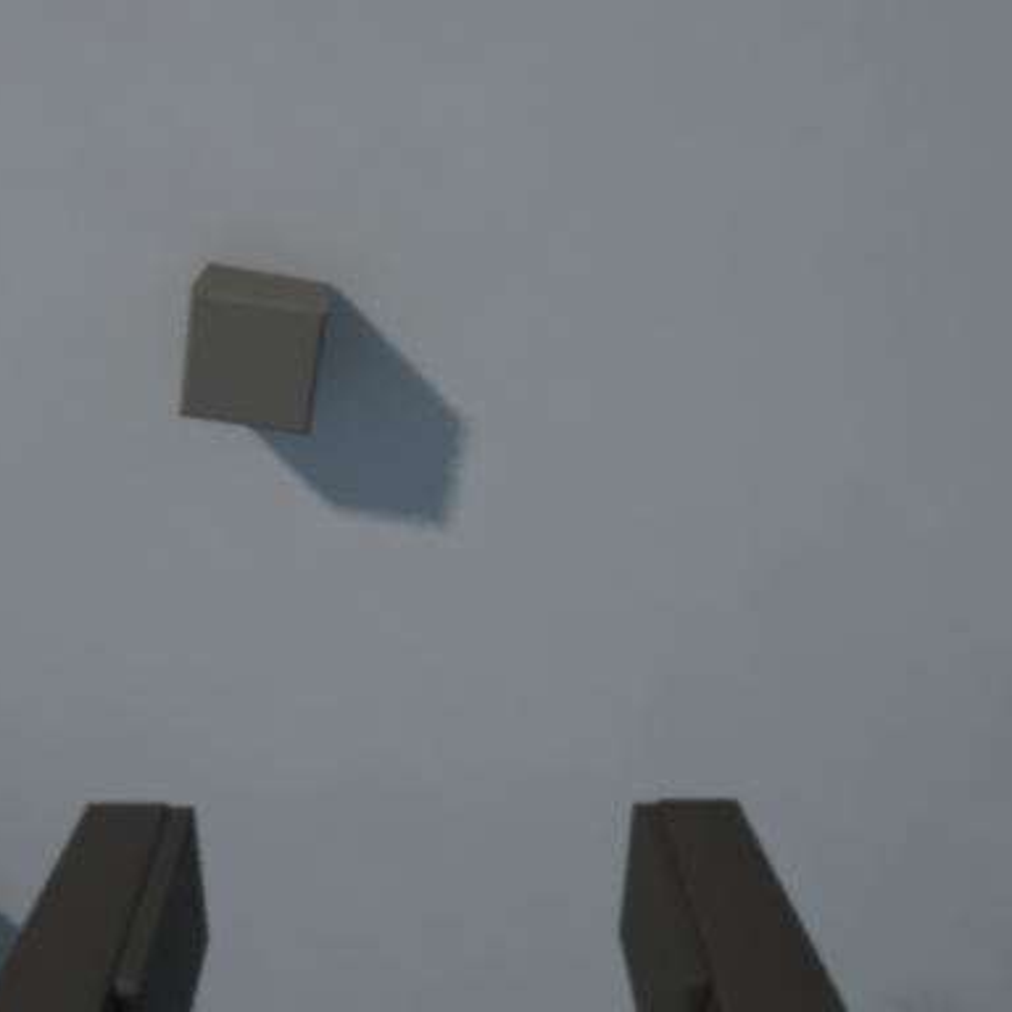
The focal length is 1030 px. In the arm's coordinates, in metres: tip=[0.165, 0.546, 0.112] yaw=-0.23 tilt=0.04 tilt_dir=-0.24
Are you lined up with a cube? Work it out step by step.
Cube: at (254, 349)
Where the gripper would land: (387, 385)
Offset right in the picture: about -0.024 m
Offset up in the picture: about 0.014 m
Picture right, in the arm's axes = (cos(yaw), sin(yaw)) = (cos(-0.23), sin(-0.23)) = (0.974, -0.228)
Picture up, in the arm's axes = (-sin(yaw), cos(yaw)) = (0.228, 0.974)
Move = offset right * picture right + offset up * picture up = -0.024 * (0.974, -0.228) + 0.014 * (0.228, 0.974) = (-0.020, 0.019) m
Target = tip + move = (0.165, 0.546) + (-0.020, 0.019) = (0.145, 0.565) m
Length of the move = sqrt((-0.020)^2 + 0.019^2) = 0.028 m
Lined up (within 0.02 m)? 0.028 >= 0.02, so no
